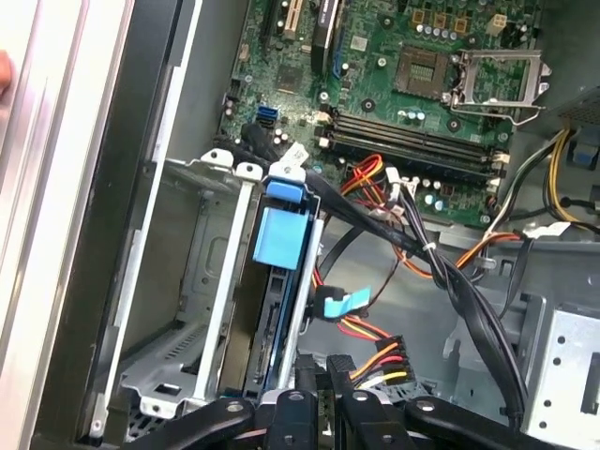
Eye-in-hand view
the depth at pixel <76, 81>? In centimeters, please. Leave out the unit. 34.2
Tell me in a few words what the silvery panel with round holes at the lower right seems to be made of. Bare metal, probably steel
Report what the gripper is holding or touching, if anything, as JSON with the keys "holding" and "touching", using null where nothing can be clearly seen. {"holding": null, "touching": null}
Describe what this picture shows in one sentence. A black gripper reaches into an open desktop computer case containing a green motherboard, bundles of coloured cables and a metal drive bay with blue parts.
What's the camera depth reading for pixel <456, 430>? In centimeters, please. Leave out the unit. 9.9
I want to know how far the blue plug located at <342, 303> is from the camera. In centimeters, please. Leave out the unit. 14.7
